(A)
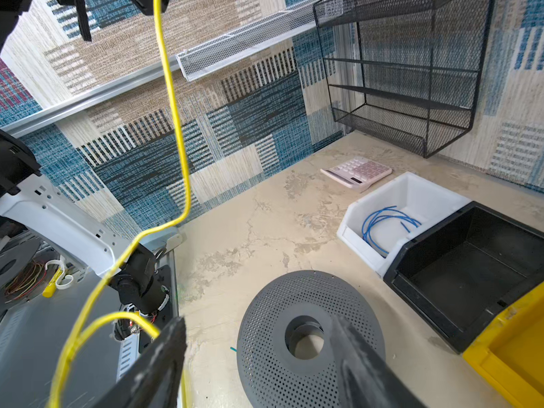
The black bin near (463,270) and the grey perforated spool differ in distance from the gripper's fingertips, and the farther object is the black bin.
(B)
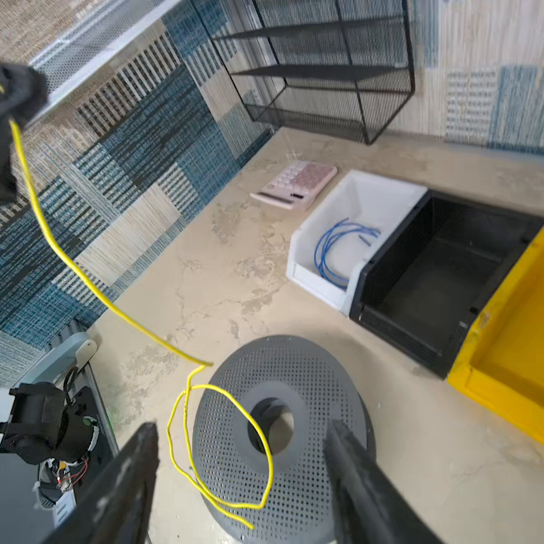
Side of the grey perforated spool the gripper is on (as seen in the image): left
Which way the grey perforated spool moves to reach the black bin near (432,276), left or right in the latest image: right.
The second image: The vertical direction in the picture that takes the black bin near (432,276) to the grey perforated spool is down.
